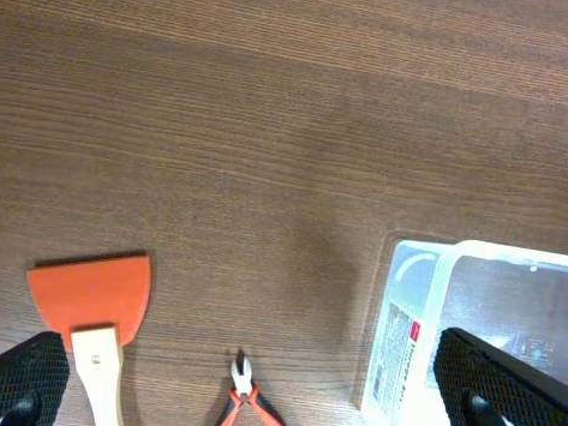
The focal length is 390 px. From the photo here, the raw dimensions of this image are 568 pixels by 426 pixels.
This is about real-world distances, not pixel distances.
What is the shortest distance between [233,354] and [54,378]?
0.844 feet

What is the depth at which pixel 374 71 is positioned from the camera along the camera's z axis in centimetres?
33.3

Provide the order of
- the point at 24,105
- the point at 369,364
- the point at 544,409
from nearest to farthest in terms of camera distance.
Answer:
the point at 544,409
the point at 24,105
the point at 369,364

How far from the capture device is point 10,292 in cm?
30.3

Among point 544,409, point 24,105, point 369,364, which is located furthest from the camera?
point 369,364

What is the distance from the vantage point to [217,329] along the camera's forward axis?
327 millimetres

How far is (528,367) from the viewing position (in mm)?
75

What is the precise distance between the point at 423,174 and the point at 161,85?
232mm

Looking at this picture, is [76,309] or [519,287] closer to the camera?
[76,309]

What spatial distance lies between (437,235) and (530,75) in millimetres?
161

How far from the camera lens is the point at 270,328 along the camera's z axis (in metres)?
0.333

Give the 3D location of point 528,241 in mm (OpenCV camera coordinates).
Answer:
(215, 25, 359)

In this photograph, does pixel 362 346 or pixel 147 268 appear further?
pixel 362 346

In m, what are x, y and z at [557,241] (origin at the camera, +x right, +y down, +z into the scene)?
(0.242, 0.026, 0.362)

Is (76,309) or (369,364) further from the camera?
(369,364)

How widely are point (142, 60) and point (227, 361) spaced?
261 mm

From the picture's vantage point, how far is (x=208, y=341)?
326 mm

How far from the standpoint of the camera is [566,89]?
0.356 metres

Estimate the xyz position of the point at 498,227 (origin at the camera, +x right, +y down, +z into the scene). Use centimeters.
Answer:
(18.7, 1.3, 35.5)

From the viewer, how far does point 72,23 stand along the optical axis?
300mm

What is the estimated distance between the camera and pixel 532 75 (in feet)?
1.153

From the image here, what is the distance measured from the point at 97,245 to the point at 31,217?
5.8cm

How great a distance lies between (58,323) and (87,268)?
5.0 centimetres
